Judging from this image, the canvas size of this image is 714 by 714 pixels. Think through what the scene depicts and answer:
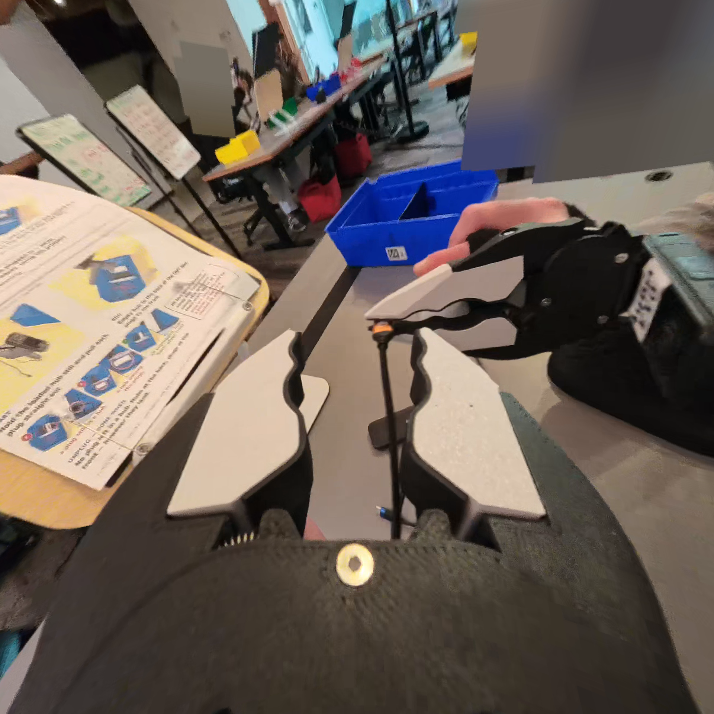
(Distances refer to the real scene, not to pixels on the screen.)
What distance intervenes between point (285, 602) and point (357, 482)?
0.346 meters

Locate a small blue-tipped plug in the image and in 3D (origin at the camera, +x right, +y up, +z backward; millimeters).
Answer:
(382, 512), at (28, -170, -328)

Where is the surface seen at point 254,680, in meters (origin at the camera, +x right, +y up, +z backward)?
(-0.013, -0.041, -0.038)

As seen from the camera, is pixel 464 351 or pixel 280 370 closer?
pixel 280 370

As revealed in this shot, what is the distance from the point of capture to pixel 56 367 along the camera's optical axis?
292 millimetres

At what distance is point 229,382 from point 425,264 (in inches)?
6.87

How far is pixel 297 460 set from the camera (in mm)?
70

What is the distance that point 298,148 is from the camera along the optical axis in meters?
2.271

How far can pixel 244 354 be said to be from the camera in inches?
16.76

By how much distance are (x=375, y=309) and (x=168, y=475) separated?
0.160 meters

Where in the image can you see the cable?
(388, 417)

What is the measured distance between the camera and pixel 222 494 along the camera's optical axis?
0.208 ft

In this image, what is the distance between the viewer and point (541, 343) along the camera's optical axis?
207 mm

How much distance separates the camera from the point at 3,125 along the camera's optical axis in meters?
2.906

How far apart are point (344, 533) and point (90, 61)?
8.199 metres

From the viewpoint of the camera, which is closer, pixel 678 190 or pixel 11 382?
pixel 11 382

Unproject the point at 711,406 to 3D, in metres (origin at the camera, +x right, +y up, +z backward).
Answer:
(0.143, -0.020, -0.121)

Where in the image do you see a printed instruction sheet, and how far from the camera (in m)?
(96, 309), 0.326 m

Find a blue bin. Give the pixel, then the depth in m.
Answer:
(386,239), 0.574 m

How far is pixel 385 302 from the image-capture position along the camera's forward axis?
0.665 feet

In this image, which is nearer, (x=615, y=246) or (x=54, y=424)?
(x=615, y=246)
